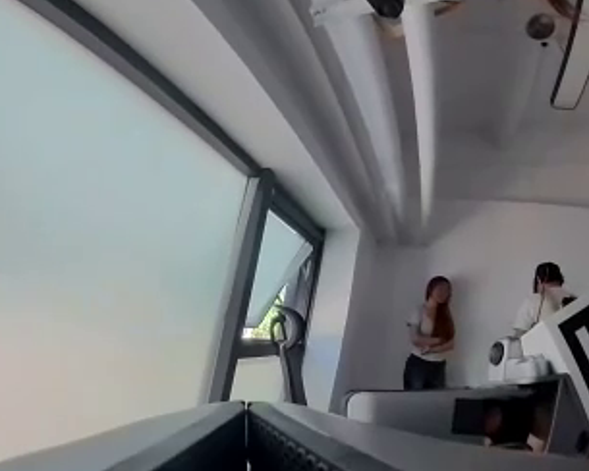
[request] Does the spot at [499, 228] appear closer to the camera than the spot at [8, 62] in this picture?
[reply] No.
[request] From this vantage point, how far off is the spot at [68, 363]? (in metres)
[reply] 0.65 m.
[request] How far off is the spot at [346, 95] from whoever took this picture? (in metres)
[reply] 1.23 m.
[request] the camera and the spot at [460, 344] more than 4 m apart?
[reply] No.
